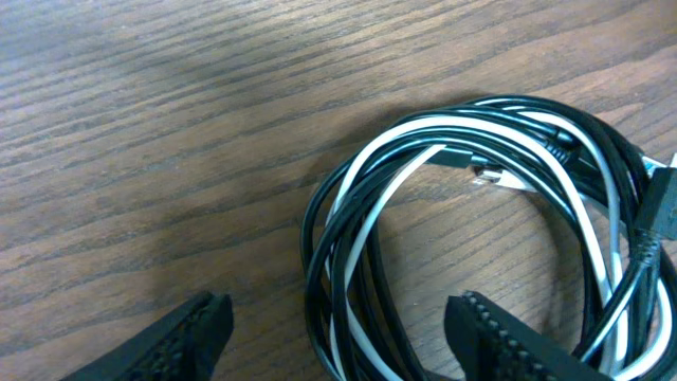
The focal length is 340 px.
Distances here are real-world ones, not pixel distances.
Prompt: Now find how far the spot at [445, 114] is from the spot at [443, 346].
Response: Around 8.3 cm

Prompt: If you stretched a string from the spot at [166, 275] straight to the spot at [579, 334], how long would it be?
Response: Around 15.3 cm

Prompt: Checking: how far is the spot at [439, 329] from the spot at [271, 271]?
Response: Around 6.4 cm

